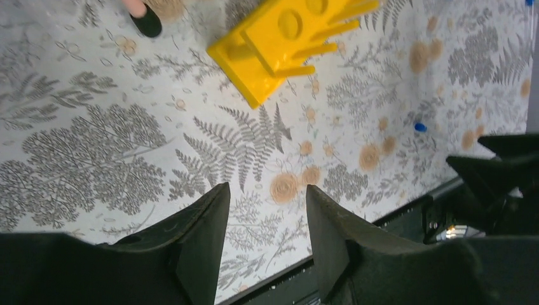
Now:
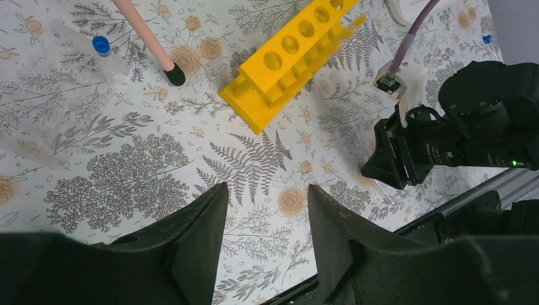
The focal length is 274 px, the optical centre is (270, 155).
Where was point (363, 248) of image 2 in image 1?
on the gripper
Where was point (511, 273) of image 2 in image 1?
on the gripper
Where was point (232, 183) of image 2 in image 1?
[219, 168]
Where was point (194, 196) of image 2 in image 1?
[174, 185]
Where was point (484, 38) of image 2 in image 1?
[526, 0]
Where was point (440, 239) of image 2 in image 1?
[425, 223]
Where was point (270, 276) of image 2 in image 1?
[254, 265]
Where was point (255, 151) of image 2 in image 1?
[249, 129]
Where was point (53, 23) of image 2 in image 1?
out of view
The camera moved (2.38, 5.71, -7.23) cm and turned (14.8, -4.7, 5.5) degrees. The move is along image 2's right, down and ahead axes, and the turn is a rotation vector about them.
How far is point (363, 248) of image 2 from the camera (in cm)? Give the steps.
Same point in image 1: it moves with the camera, so can't triangulate
Estimated depth ≈ 6.3 cm
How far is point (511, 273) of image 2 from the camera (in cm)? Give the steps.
Same point in image 1: it moves with the camera, so can't triangulate
Estimated depth ≈ 3.1 cm
